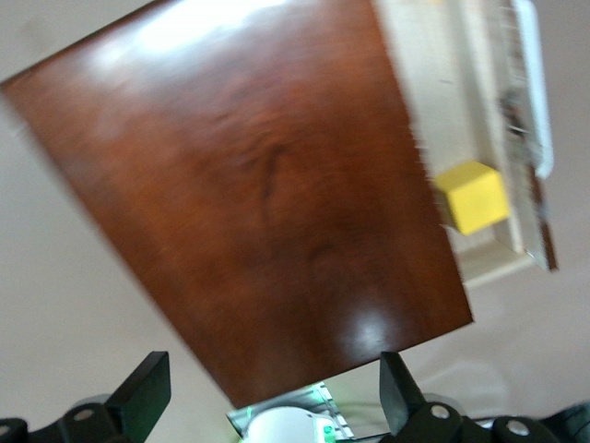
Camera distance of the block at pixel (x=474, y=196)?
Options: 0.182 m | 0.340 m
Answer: 0.340 m
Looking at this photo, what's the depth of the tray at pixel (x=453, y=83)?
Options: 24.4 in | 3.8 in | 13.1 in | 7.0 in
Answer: 13.1 in
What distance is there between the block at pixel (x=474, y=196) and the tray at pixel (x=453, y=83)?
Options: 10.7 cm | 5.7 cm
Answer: 10.7 cm
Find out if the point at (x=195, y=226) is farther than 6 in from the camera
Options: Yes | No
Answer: Yes
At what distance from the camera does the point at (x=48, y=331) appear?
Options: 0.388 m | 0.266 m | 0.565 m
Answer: 0.565 m
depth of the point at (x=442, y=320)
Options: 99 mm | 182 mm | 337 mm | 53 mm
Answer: 337 mm
